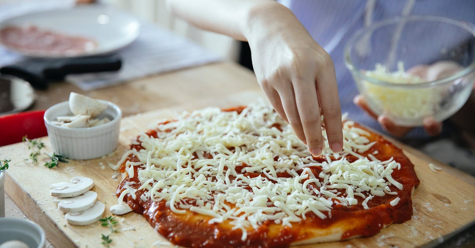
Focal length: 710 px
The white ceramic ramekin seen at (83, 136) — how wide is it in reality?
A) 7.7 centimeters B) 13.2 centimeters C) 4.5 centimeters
A

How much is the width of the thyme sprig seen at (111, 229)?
1.7 centimeters

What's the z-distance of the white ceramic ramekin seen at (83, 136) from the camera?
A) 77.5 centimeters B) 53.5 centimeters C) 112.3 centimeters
A

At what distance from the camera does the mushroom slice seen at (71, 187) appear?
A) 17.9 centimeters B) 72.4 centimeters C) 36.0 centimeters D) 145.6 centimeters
B

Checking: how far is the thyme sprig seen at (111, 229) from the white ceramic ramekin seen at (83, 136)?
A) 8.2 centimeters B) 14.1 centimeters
B

